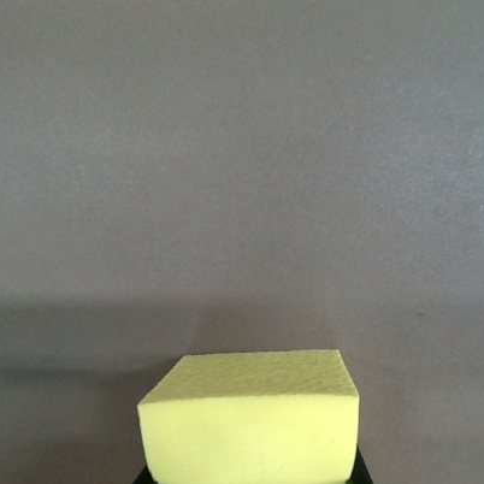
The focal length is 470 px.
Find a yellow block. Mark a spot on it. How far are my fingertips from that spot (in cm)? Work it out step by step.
Where the fingertips would meet: at (258, 460), depth ≈ 16.4 cm
Yellow block: at (251, 432), depth ≈ 12.1 cm
Ahead = object depth − fingertip depth = 12.1 − 16.4 = -4.3 cm
Right of the fingertips ≈ 0.1 cm
Down from the fingertips ≈ -2.3 cm
Total distance = √(ahead² + right² + down²) = √((-4.3)² + 0.1² + (-2.3)²) = 4.9 cm
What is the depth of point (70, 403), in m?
0.18
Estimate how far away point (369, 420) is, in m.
0.18
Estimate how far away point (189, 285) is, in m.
0.18
